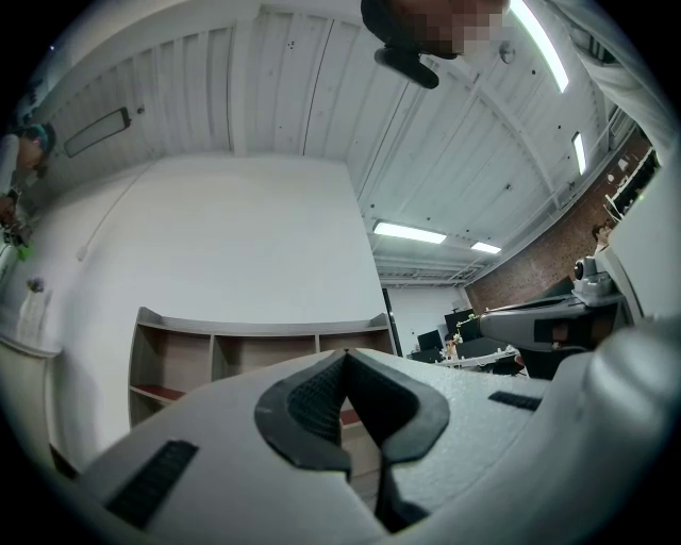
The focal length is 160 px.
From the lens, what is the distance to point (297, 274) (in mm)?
697

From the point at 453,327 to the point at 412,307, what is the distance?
1189 mm

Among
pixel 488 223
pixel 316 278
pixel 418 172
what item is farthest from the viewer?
pixel 488 223

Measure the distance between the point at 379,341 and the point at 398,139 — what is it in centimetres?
182.0

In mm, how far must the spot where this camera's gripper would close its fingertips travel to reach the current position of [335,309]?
564

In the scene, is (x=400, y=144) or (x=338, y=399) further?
(x=400, y=144)

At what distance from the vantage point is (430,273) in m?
3.988

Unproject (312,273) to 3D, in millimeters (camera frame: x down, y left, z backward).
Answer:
(16, 132, -720)

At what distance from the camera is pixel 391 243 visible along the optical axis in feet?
9.163

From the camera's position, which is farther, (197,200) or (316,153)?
(316,153)

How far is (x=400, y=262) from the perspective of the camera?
10.328 feet

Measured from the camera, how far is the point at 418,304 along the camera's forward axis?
4.083 metres

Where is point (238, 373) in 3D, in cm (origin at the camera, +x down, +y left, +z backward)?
(35.7, 35.1, -44.0)

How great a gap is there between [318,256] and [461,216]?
9.292ft

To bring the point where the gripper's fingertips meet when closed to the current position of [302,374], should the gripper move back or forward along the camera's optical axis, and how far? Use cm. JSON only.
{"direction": "back", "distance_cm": 4.0}

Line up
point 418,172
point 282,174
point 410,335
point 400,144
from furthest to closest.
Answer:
point 410,335, point 418,172, point 400,144, point 282,174

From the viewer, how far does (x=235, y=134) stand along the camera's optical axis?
36.43 inches

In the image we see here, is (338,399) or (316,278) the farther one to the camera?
(316,278)

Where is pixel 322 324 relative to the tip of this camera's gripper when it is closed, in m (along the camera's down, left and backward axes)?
(0.161, 0.080, -0.498)

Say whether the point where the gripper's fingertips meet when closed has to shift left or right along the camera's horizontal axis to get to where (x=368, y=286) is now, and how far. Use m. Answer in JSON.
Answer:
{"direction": "right", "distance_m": 0.124}

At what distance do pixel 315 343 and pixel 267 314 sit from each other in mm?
243

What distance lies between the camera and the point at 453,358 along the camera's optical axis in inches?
85.02

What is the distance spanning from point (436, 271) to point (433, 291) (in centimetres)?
77.3

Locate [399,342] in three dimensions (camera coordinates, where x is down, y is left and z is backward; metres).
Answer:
(1.694, -1.351, -3.423)

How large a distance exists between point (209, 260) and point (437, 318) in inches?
193.30

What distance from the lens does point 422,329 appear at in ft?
12.201

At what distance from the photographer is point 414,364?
0.072 meters
